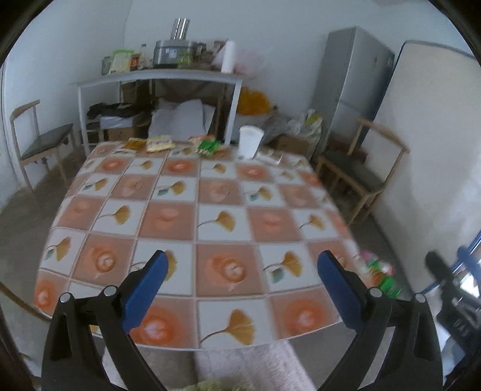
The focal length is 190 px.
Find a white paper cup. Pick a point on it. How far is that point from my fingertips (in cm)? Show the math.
Where the fingertips would meet: pixel (240, 250), depth ≈ 13.1 cm
White paper cup: pixel (251, 136), depth ≈ 52.0 cm
Forward = object depth − fingertip depth = 52.0 − 13.1 = 38.9 cm
Right of the fingertips ≈ 3.1 cm
Down from the fingertips ≈ -22.9 cm
Straight-line distance = √(forward² + right² + down²) = √(38.9² + 3.1² + (-22.9)²) = 45.2 cm
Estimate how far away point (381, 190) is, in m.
0.853
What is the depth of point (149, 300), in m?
0.077
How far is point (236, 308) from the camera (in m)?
0.216
